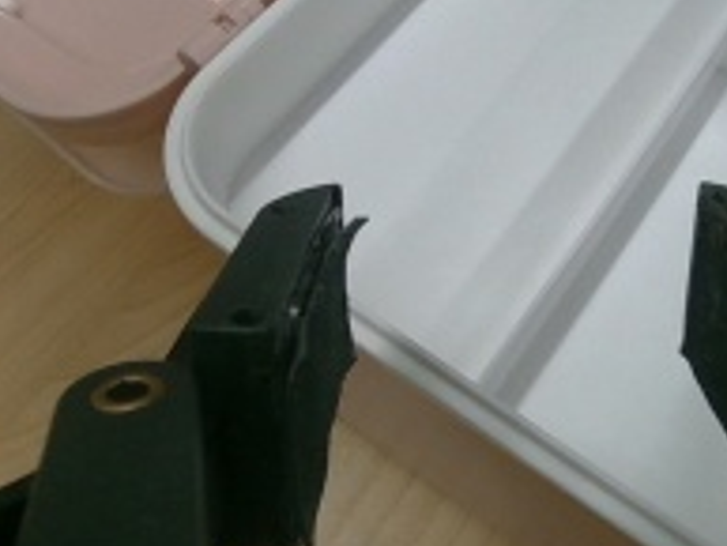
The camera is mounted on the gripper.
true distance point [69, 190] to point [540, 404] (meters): 0.211
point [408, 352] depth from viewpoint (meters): 0.138
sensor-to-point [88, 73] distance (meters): 0.200
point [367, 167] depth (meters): 0.178
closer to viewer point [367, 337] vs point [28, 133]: point [367, 337]
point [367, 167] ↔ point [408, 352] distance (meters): 0.055
